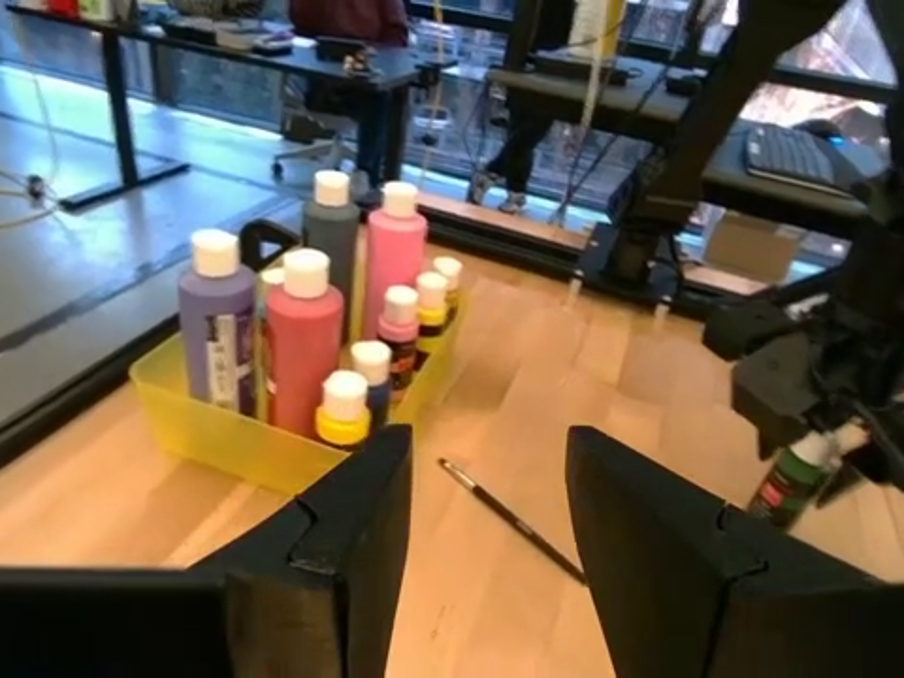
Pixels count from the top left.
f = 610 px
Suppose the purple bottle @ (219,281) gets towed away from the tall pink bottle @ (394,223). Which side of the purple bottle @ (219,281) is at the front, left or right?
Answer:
left
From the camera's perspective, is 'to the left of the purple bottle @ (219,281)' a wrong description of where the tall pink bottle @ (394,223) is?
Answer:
yes
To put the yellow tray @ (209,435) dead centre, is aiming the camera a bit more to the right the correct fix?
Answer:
no
